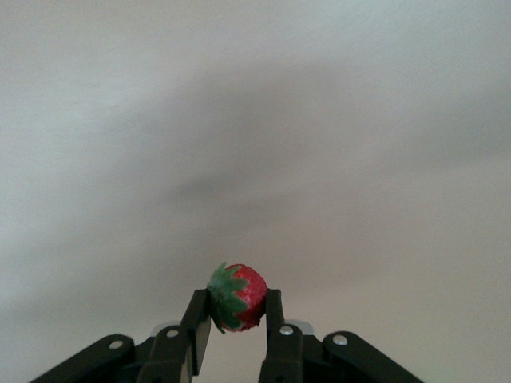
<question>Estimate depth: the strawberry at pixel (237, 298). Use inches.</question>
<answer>Depth: 6 inches.</answer>
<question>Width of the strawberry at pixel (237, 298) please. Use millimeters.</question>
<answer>About 28 millimeters.</answer>
